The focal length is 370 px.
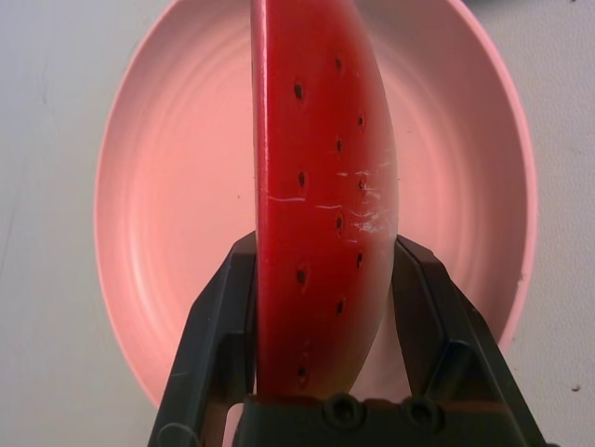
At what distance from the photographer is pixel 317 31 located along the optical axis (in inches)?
3.13

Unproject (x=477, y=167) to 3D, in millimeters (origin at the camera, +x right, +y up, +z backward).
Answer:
(58, 19, -117)

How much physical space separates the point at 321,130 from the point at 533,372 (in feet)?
0.319

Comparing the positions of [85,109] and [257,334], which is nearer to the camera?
[257,334]

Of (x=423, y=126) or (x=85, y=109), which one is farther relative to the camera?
(x=85, y=109)

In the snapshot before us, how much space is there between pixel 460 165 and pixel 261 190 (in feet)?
0.255

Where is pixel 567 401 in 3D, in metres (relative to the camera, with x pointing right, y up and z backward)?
(0.078, -0.051, -0.105)

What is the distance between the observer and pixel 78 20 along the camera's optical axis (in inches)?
10.04

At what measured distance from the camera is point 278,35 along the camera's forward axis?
7.6cm

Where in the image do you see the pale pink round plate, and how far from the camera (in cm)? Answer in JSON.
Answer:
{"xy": [168, 185], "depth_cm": 19.5}

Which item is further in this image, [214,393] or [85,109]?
[85,109]

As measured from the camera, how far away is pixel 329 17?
0.082 meters

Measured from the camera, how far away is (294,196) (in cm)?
7.8

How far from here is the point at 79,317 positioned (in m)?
0.260

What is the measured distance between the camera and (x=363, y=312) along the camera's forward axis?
97 mm

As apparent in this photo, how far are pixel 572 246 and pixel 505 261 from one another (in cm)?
1.8

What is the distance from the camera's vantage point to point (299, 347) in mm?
82

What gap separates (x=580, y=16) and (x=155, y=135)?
181 mm
